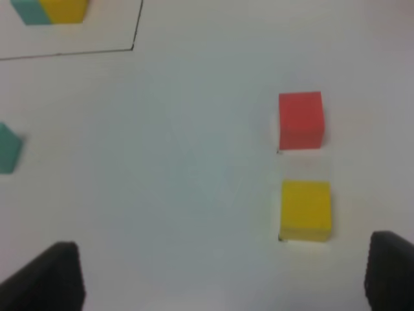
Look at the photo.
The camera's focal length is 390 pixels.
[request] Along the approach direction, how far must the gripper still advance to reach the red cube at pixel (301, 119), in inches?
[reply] 9.8 in
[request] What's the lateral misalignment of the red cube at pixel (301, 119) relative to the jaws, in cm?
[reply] right 9.1 cm
